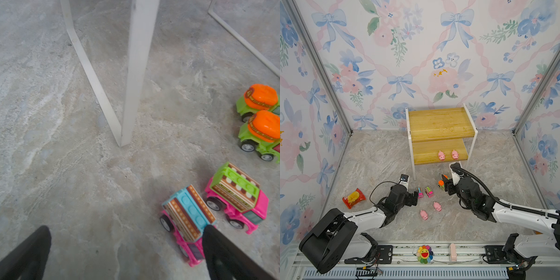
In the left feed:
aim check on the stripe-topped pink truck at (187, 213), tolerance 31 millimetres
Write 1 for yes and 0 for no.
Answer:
0
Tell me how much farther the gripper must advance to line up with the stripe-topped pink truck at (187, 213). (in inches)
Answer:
0.7 inches
